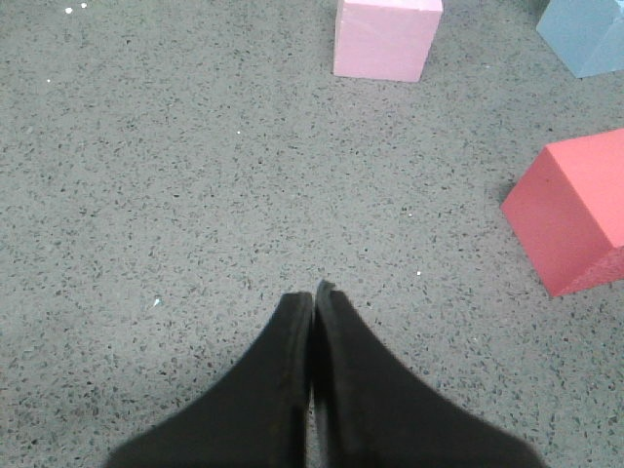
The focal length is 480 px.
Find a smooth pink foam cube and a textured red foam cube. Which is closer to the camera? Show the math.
Smooth pink foam cube: at (387, 37), depth ≈ 31.7 cm
Textured red foam cube: at (576, 214), depth ≈ 23.4 cm
Depths: 23.4 < 31.7
Closer: textured red foam cube
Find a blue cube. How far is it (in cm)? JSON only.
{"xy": [588, 35], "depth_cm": 34.4}
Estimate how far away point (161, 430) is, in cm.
6.2
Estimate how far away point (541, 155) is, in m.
0.25
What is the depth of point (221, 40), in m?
0.36
